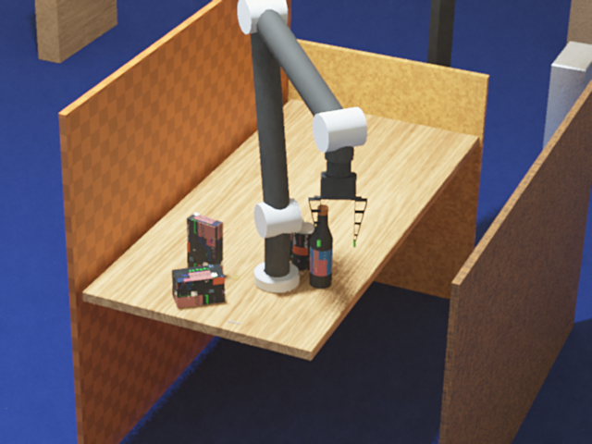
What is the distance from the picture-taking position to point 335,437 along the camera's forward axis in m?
4.639

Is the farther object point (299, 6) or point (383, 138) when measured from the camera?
point (299, 6)

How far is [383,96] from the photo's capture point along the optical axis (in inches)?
200.48

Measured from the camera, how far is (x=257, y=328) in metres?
4.004

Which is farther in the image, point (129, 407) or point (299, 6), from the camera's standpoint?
point (299, 6)

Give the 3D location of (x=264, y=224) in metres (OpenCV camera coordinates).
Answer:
(-0.082, 0.006, 4.072)

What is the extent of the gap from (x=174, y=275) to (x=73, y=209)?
1.013ft

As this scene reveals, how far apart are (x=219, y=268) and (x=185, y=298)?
120 millimetres

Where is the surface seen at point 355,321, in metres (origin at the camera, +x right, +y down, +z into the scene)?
(0.197, 0.328, 5.199)

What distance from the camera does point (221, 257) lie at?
4.205 m

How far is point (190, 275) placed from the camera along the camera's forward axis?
407.6cm

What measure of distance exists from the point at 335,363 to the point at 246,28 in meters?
1.420

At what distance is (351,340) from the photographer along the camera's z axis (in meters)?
5.097

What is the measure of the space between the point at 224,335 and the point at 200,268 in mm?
202

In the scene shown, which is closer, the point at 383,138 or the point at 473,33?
the point at 383,138

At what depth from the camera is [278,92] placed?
13.099ft

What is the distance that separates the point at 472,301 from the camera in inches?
149.29
